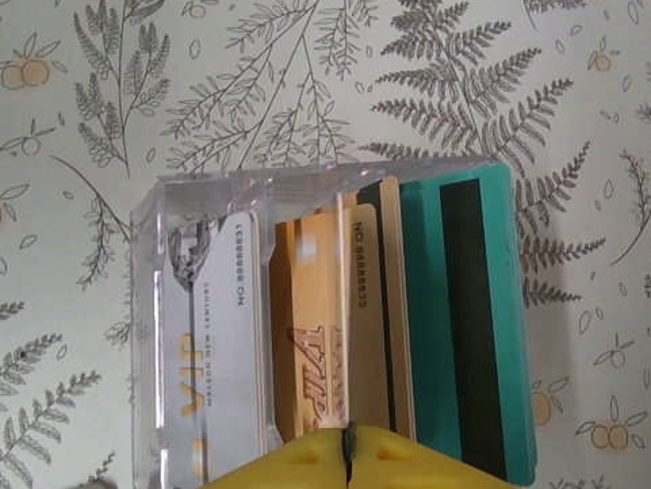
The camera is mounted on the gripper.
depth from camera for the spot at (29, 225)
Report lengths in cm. It's roughly 19.7 cm from the lens.
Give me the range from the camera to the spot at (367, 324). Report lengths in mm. It's about 149 mm away.
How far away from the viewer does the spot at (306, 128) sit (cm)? Its depth is about 21.5 cm.
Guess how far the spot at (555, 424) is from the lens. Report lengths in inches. Its depth is about 8.2 in.
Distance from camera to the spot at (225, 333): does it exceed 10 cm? Yes.
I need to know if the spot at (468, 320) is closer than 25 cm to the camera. Yes.
